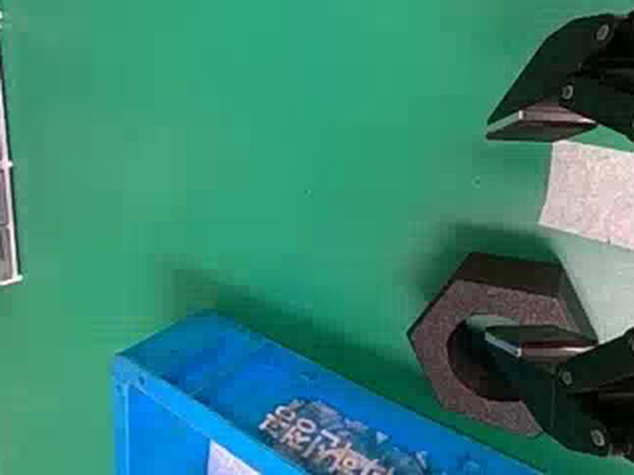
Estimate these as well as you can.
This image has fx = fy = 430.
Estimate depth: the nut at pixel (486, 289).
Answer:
8.8 inches
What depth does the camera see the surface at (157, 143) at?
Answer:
15.3 inches
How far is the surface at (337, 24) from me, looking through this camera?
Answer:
11.1 inches
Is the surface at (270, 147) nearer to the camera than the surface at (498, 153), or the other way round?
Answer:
The surface at (498, 153)
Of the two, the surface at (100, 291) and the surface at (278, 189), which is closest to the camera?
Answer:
The surface at (278, 189)
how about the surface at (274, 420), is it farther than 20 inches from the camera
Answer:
No
